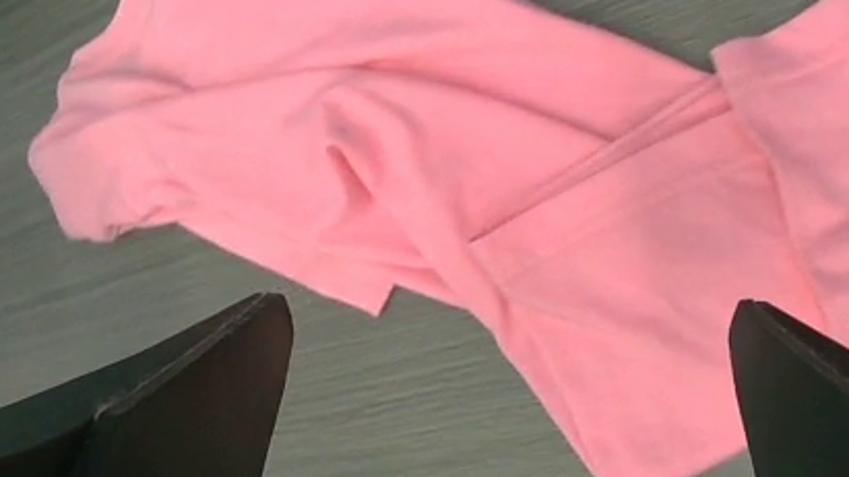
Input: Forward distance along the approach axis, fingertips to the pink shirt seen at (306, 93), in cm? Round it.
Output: 22
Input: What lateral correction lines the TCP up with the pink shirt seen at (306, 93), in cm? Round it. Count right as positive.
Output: -10
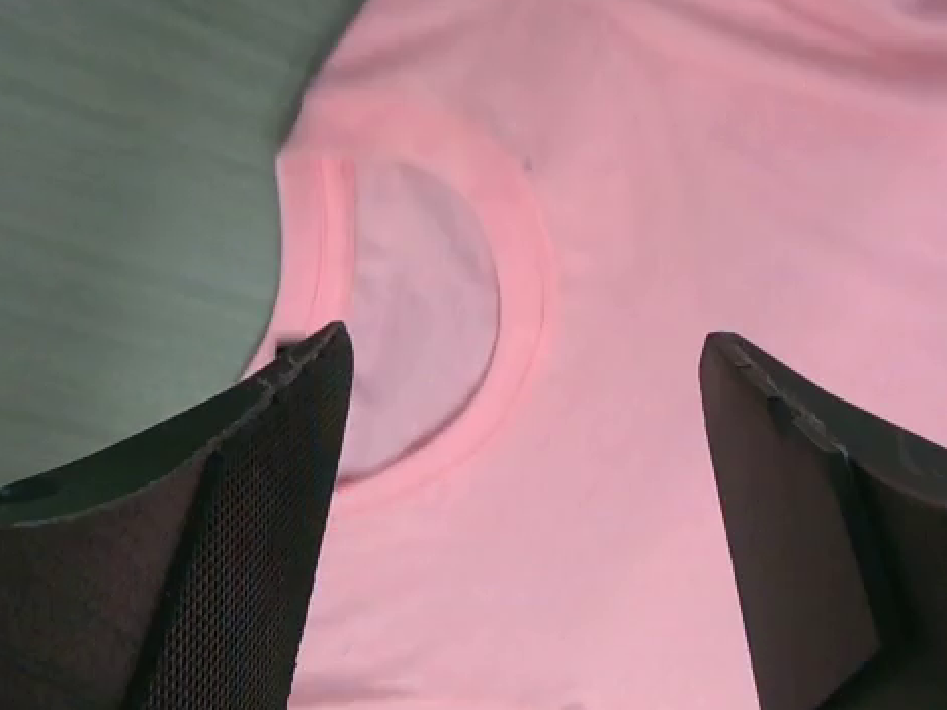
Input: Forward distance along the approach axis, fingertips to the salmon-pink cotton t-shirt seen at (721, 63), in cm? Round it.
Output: 12
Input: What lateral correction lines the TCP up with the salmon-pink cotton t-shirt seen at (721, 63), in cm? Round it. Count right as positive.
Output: +6
